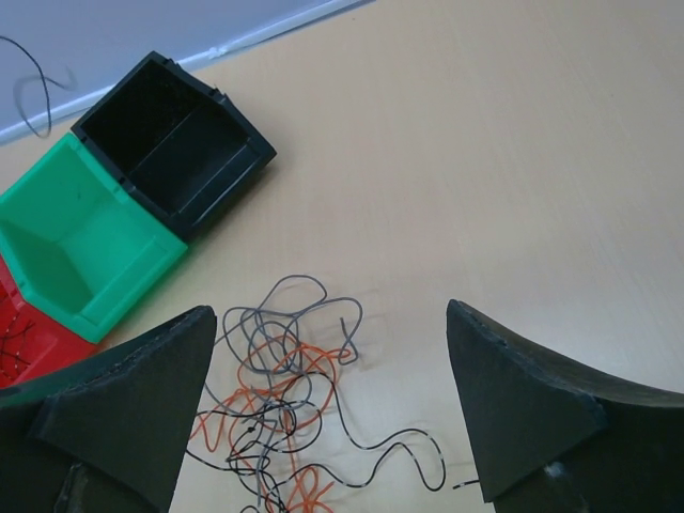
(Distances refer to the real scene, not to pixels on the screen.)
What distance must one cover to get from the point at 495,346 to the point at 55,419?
0.090 meters

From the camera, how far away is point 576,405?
6.6cm

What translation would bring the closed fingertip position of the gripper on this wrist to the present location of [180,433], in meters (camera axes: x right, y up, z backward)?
(-0.040, -0.029, 0.033)

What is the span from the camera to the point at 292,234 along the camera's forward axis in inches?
15.12

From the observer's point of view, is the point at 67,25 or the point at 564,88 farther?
the point at 67,25

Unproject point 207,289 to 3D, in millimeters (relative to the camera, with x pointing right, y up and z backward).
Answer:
(-126, -27, -389)

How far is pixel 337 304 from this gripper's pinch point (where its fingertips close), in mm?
195

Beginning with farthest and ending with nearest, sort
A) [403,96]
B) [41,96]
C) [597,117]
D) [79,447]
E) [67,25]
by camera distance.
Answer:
[41,96]
[67,25]
[403,96]
[597,117]
[79,447]

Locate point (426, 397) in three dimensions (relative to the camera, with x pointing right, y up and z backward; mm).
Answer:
(58, -96, -295)

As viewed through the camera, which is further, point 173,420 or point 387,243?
point 387,243

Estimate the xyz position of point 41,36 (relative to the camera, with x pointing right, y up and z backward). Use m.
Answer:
(-0.368, 0.270, -0.507)

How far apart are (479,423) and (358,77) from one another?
399 millimetres

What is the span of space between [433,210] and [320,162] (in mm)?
124

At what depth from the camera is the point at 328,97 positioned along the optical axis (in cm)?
43.8

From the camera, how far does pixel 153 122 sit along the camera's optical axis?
0.463m

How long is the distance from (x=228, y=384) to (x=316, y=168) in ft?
0.691

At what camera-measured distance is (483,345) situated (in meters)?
0.110

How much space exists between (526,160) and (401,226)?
114mm

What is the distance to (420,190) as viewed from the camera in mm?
361

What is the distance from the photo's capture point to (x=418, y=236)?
1.132 ft

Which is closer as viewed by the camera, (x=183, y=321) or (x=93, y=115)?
(x=183, y=321)

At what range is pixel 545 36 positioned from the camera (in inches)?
15.14

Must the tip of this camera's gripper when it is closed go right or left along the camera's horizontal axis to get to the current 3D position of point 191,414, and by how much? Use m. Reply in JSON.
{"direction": "left", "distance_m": 0.040}

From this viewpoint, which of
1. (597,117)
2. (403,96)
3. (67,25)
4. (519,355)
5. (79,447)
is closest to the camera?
(79,447)

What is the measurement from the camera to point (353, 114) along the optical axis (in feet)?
1.372

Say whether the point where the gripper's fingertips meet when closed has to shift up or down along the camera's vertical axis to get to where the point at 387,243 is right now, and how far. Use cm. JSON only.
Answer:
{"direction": "up", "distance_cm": 3.3}

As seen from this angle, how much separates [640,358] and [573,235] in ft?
0.306
